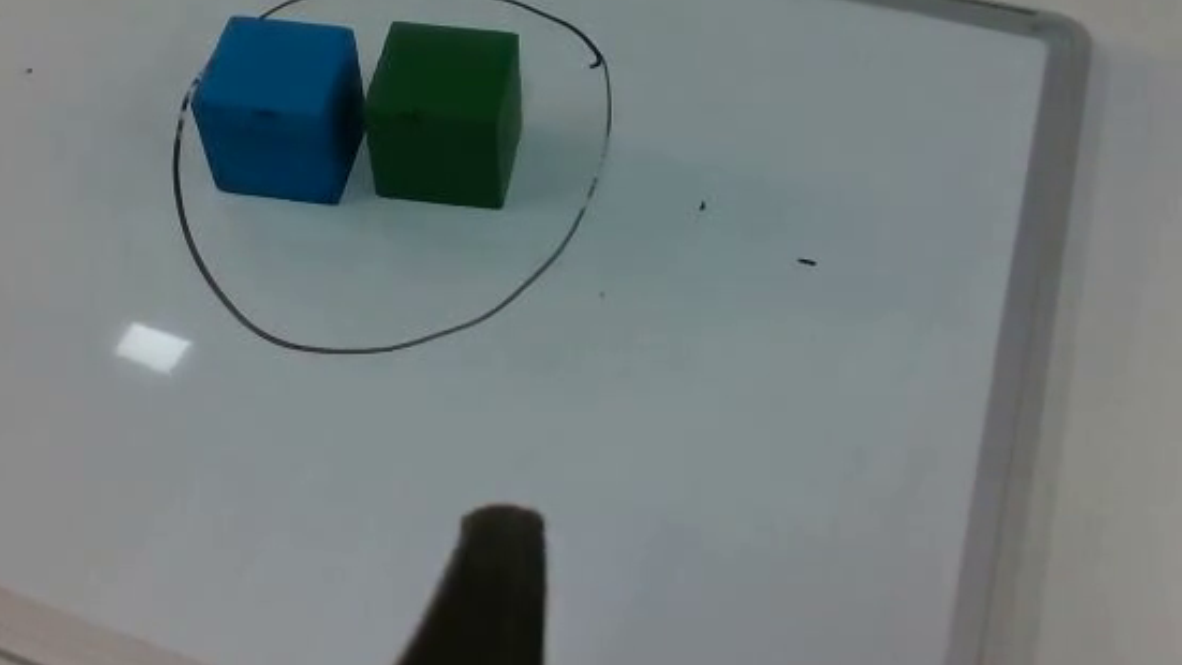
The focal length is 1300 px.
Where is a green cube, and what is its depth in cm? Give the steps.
Pixel: (447, 112)
Edges: (435, 201), (451, 26)
Size in the image = √((451 - 435)² + (201 - 26)²) = 176 px
Actual size ≈ 6.7 cm
Distance = focal length × actual size / size in the image = 1300 × 6.7 / 176 = 49.5 cm
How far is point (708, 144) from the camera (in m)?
0.53
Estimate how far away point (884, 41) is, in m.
0.56
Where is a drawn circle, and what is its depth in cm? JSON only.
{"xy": [241, 303], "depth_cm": 48.1}
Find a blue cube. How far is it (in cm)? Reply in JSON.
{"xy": [277, 110], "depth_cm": 47.5}
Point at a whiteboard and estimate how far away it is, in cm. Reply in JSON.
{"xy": [839, 402], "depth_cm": 44.3}
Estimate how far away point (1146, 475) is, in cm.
42.4
